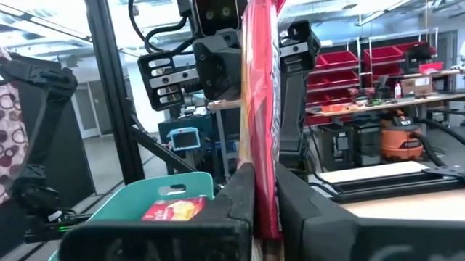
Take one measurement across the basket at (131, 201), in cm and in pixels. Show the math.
Real span ≈ 21.2 cm
Edges: (91, 216), (211, 178)
Span in pixels = √((211 - 91)² + (216 - 178)²) = 126 px
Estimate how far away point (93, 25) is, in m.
0.467
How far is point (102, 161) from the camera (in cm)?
391.2
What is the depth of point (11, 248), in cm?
189.9
